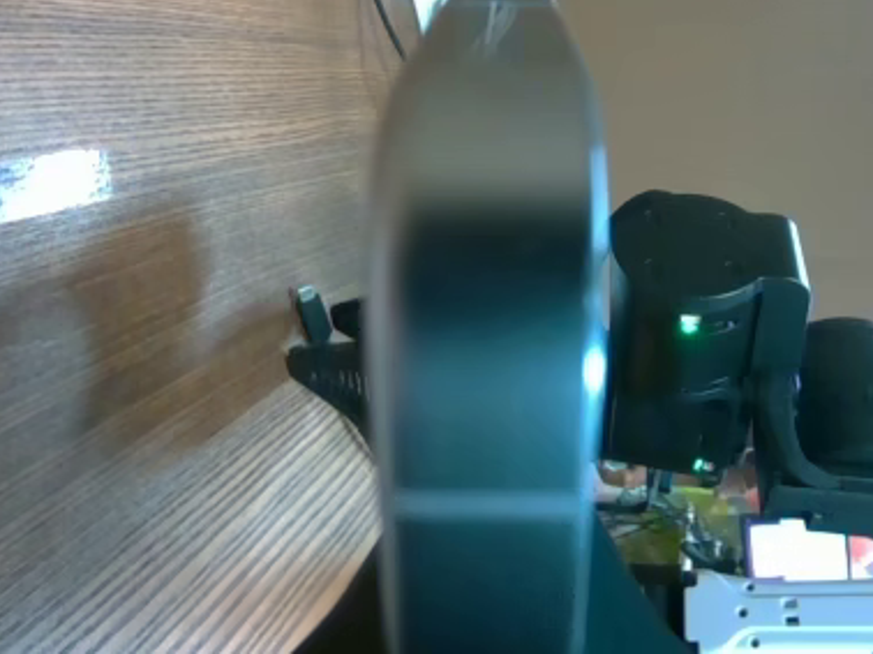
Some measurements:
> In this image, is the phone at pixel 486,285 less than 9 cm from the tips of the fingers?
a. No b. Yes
b. Yes
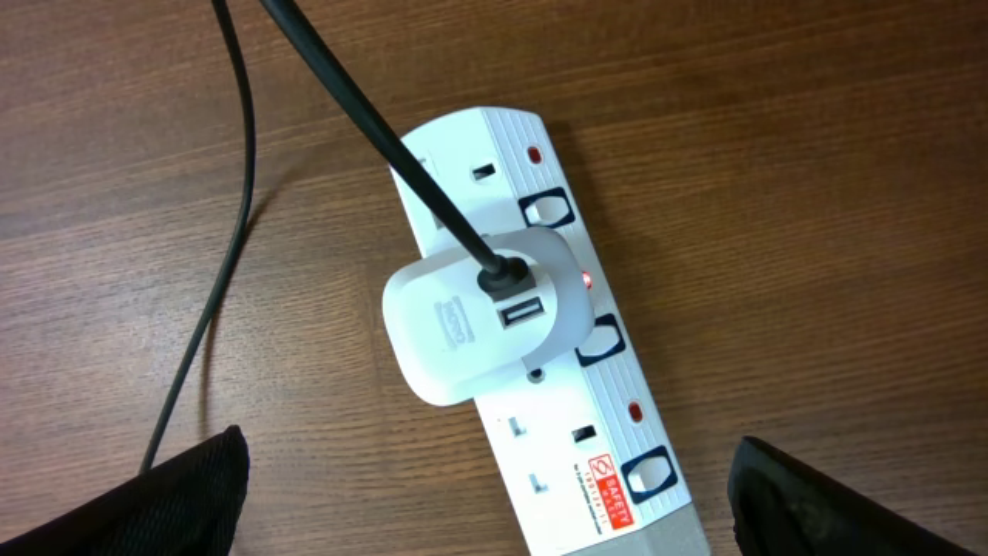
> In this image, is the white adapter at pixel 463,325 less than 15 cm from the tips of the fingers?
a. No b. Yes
b. Yes
